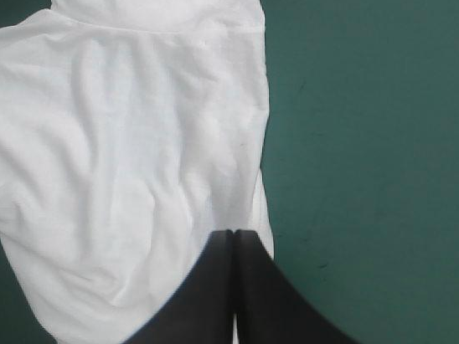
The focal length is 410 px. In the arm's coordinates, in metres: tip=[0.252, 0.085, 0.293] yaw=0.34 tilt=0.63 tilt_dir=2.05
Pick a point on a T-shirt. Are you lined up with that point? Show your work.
T-shirt: pixel (118, 155)
Going straight down, the gripper lands at: (250, 262)
Gap right in the image ~ -0.110 m
Gap up in the image ~ 0.085 m
Image right, in the arm's axes = (cos(yaw), sin(yaw)) = (cos(0.34), sin(0.34)) = (0.943, 0.333)
Image up, in the arm's axes = (-sin(yaw), cos(yaw)) = (-0.333, 0.943)
Move = gap right * image right + gap up * image up = -0.110 * (0.943, 0.333) + 0.085 * (-0.333, 0.943) = (-0.132, 0.044) m
New position = tip + move = (0.252, 0.085) + (-0.132, 0.044) = (0.120, 0.129) m
Length of the move = sqrt((-0.132)**2 + 0.044**2) = 0.139 m
Lined up (within 0.02 m)? 0.139 >= 0.02, so no
